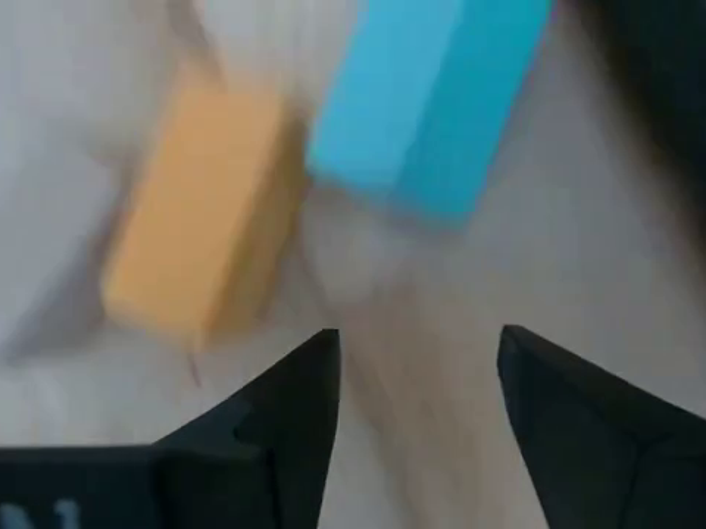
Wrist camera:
- What is the distance between the camera and pixel (283,281)?
A) 18.1 inches
B) 33.0 inches
C) 5.4 inches
D) 9.9 inches
- C
- Tell me the distance from the camera to pixel (575,160).
A) 9.2 inches
B) 4.8 inches
C) 2.6 inches
- B
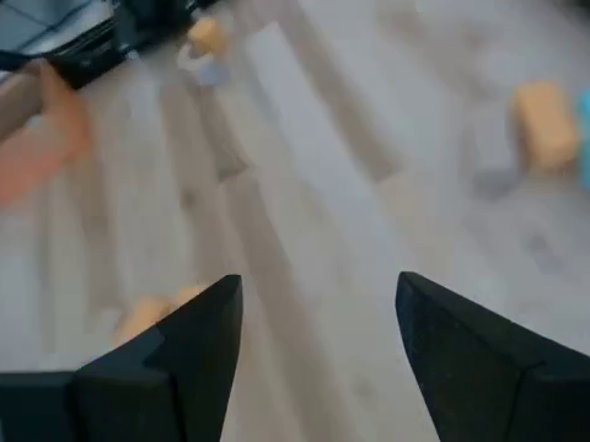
- What is the distance between the camera and pixel (497,253)?
A) 11.6 inches
B) 5.6 inches
- A
- Tell me the distance from the camera to pixel (484,376).
A) 2.7 inches
B) 4.9 inches
C) 16.7 inches
D) 9.1 inches
- A
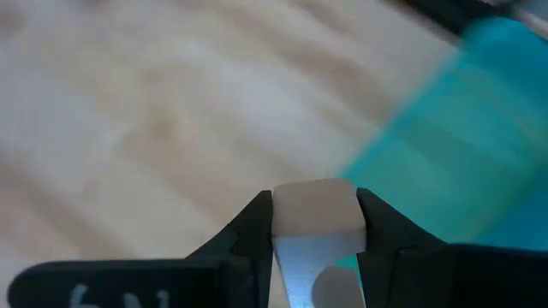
- What is the distance between the camera and pixel (451,26)?
A) 1.1 inches
B) 4.3 inches
C) 2.1 inches
D) 8.7 inches
- D
- Tell me the distance from the camera to pixel (412,26).
A) 9.1 inches
B) 6.3 inches
- A
